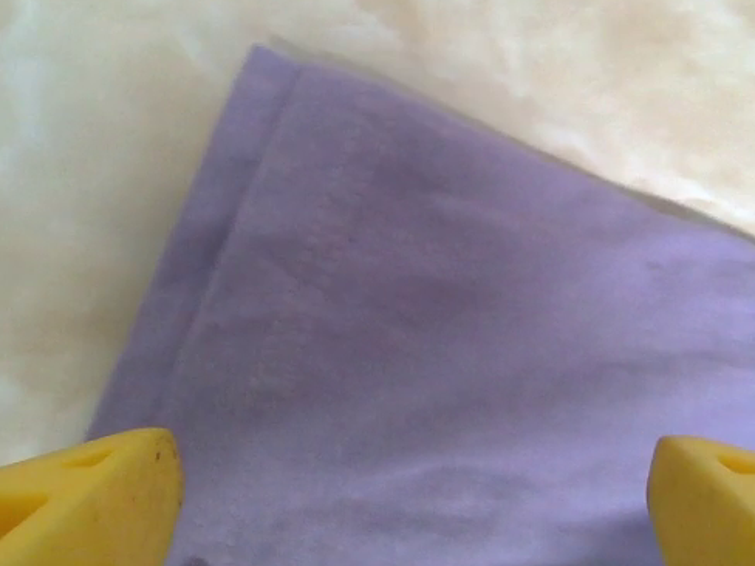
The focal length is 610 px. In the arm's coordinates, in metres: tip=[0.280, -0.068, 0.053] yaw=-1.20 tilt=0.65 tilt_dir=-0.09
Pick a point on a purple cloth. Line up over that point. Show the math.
Purple cloth: at (418, 345)
Spot straight below the gripper: (352, 418)
Offset right in the image ≈ 0.015 m
Offset up in the image ≈ 0.017 m
Image right, in the arm's axes = (cos(yaw), sin(yaw)) = (cos(-1.20), sin(-1.20)) = (0.362, -0.932)
Image up, in the arm's axes = (-sin(yaw), cos(yaw)) = (0.932, 0.362)
Move = offset right · image right + offset up · image up = 0.015 · (0.362, -0.932) + 0.017 · (0.932, 0.362) = (0.021, -0.008) m
Target = tip + move = (0.280, -0.068) + (0.021, -0.008) = (0.301, -0.076) m
Length of the move = √(0.021² + (-0.008)²) = 0.022 m
Lined up already (within 0.02 m)? 0.022 ≥ 0.02, so no
